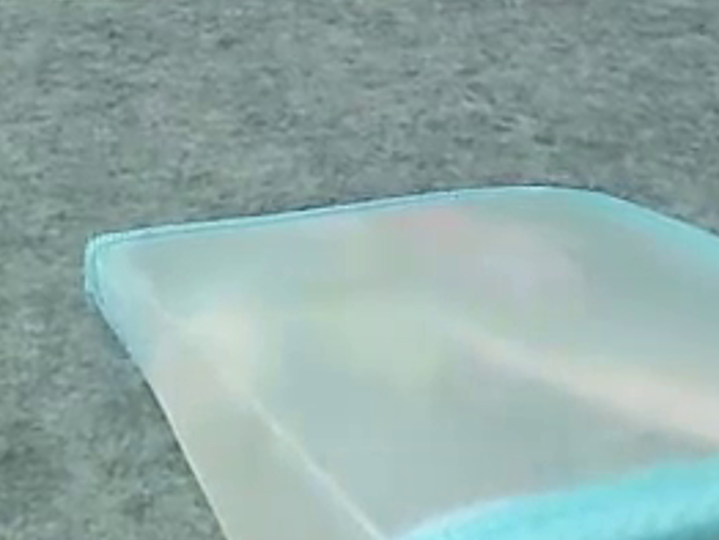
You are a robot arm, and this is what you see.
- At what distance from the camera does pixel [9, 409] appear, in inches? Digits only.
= 12.3
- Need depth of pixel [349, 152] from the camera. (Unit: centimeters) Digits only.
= 39.6
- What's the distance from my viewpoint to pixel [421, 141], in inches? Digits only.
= 15.8
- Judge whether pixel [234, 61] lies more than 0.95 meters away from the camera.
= No.
